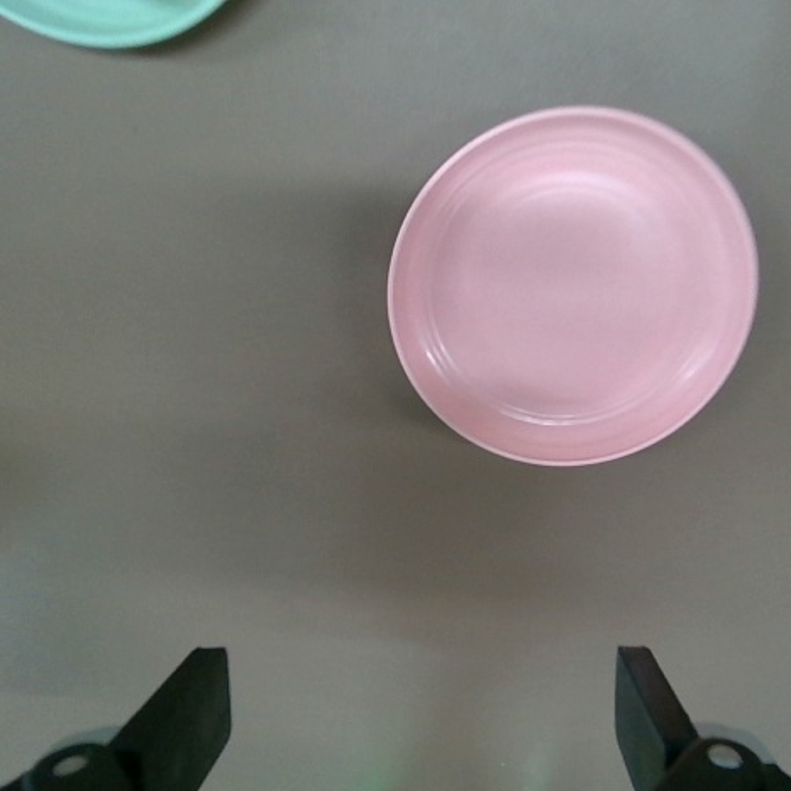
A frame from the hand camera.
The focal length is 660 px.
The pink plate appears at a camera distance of 369mm.
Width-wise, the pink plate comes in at 197mm.
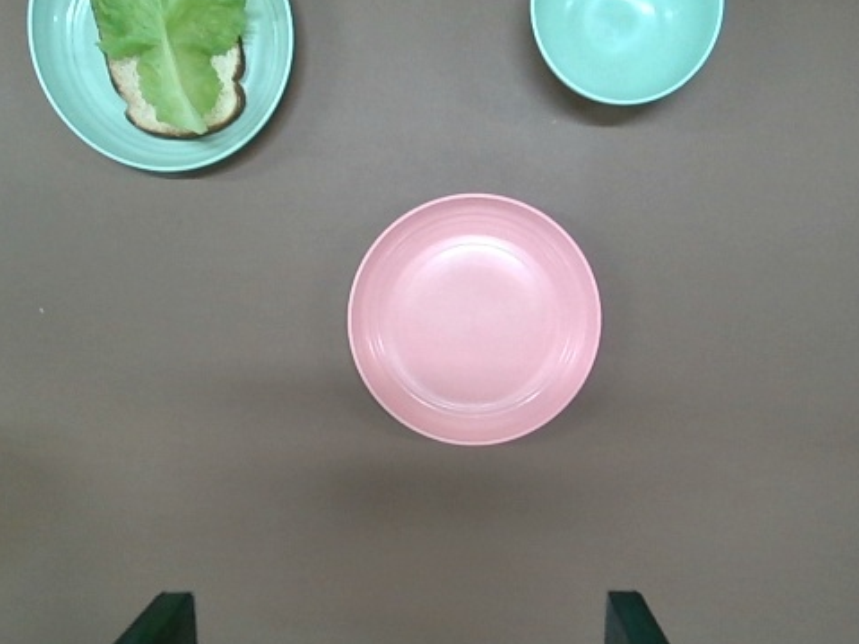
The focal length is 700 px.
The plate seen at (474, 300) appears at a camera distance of 562mm.
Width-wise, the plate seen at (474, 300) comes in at 197mm.
